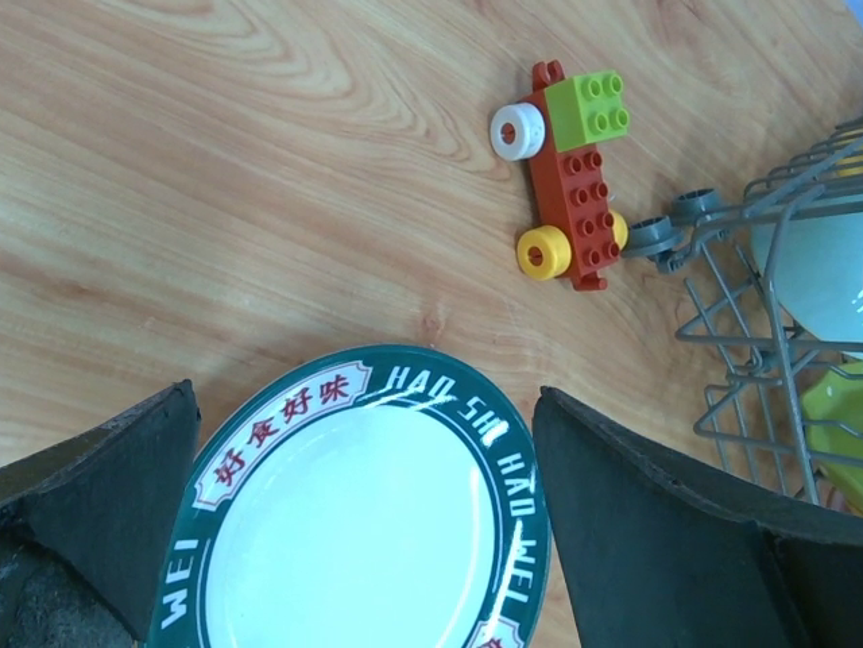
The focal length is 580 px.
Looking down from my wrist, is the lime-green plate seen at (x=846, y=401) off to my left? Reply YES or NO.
NO
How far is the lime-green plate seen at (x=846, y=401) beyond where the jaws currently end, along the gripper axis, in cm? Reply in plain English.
Roughly 14.1 centimetres ahead of the tips.
